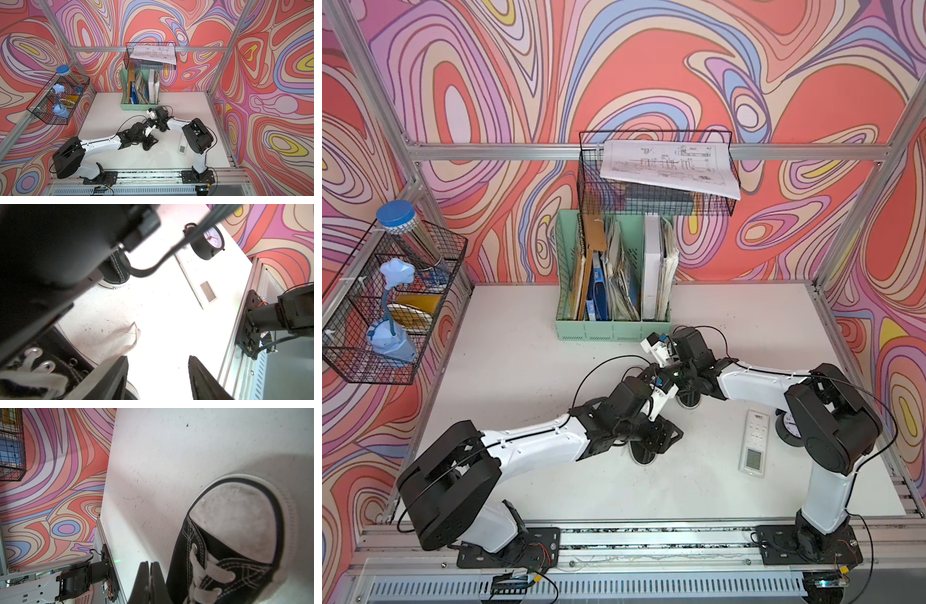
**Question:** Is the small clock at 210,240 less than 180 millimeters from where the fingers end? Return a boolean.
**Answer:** False

